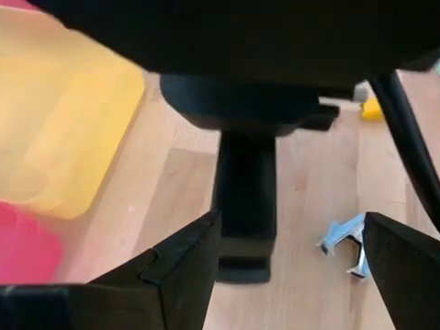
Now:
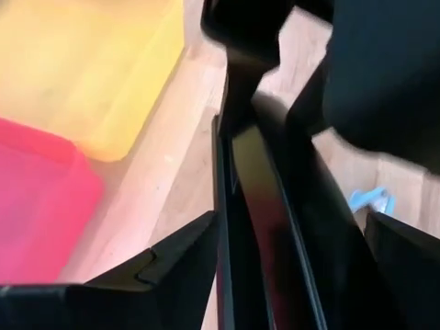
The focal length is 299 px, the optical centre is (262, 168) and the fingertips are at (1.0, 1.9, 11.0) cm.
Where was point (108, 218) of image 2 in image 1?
[70, 278]
